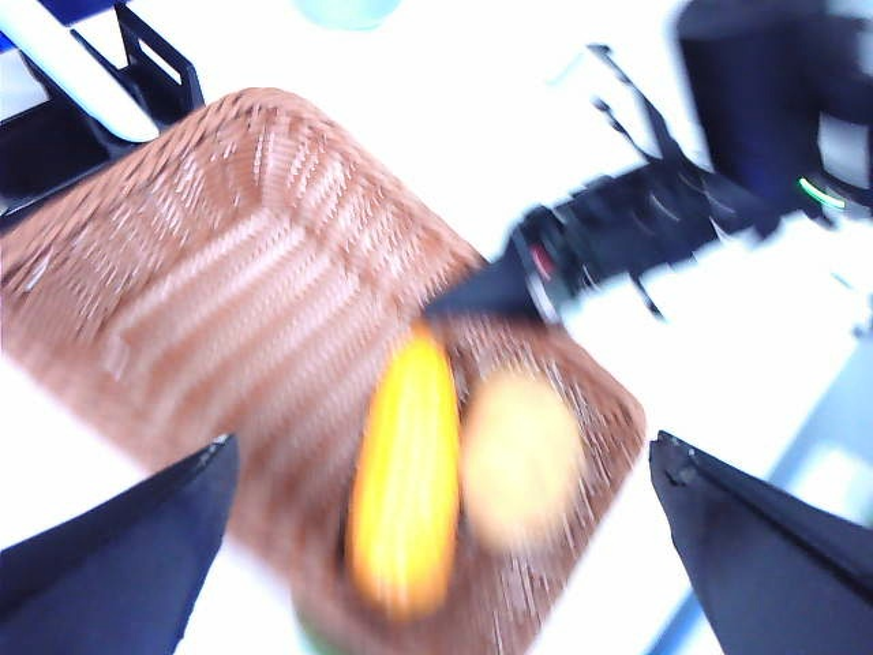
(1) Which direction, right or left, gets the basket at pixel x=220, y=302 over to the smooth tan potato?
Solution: right
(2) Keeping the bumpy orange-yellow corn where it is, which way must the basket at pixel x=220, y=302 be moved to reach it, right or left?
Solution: right
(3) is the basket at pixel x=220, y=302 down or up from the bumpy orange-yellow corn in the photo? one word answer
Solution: up
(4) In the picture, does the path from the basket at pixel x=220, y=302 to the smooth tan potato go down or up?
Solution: down
